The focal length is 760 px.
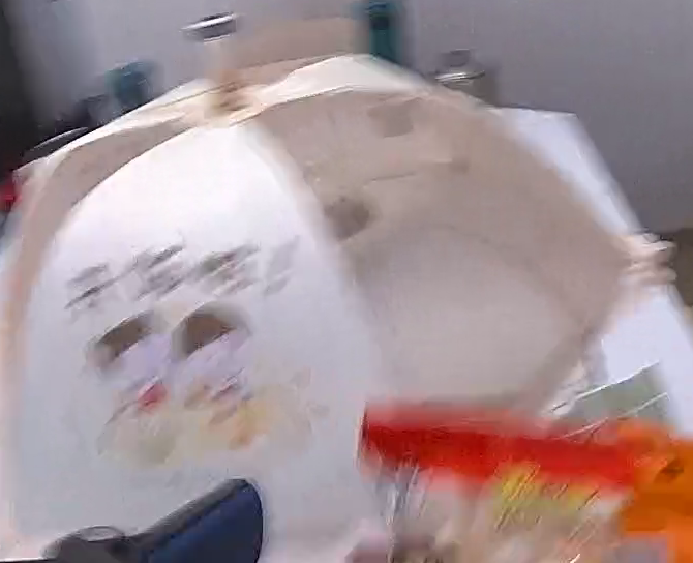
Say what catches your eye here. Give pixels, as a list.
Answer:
- red-and-yellow bag (513,559)

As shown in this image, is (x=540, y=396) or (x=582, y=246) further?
(x=582, y=246)

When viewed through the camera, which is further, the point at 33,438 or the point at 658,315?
the point at 658,315

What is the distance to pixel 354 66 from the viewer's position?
77.1 centimetres

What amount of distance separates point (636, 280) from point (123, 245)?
19.11 inches

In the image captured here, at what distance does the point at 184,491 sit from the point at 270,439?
0.267 feet

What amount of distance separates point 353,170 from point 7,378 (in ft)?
1.523

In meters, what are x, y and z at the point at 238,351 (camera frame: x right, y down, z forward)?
(-0.078, 0.049, 0.545)

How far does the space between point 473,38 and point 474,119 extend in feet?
4.378

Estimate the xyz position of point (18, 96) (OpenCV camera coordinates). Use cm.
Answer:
(-174.1, -93.9, 368.0)

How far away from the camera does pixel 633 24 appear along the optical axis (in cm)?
183.8

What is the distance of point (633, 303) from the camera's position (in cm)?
70.9

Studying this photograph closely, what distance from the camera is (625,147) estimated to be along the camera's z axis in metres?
2.033

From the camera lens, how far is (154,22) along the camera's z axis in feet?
6.327

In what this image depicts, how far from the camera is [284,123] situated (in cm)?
66.6

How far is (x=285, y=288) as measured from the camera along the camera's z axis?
0.541 meters

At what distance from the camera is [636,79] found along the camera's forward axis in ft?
6.306

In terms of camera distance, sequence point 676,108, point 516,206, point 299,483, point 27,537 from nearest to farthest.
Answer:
point 299,483
point 27,537
point 516,206
point 676,108
